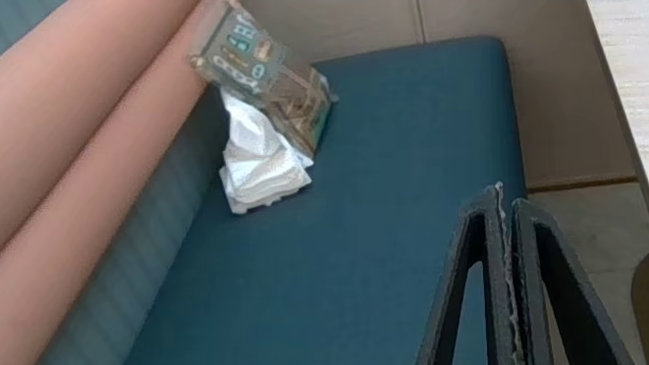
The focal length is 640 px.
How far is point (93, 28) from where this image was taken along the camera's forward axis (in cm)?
83.7

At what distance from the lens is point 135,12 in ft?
3.019

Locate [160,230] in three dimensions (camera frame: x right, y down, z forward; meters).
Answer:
(-0.225, 0.070, 0.961)

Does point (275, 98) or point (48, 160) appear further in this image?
point (275, 98)

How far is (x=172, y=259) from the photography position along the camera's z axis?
0.976 metres

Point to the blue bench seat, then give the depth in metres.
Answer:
[284,348], 0.768 metres

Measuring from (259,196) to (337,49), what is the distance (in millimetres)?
590

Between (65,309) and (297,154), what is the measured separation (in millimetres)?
455

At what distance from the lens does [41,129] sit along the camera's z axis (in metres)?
0.718

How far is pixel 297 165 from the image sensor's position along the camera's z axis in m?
1.033

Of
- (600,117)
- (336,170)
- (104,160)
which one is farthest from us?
(600,117)

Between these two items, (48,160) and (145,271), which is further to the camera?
(145,271)

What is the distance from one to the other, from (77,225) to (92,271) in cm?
6.4

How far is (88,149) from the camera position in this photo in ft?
2.629

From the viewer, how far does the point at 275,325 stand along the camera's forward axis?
808mm

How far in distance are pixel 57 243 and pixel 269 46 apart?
0.559 metres

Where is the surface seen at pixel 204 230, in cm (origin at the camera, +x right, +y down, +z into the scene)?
(-17.5, 7.5, 101.9)

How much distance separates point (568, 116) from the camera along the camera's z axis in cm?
149.2
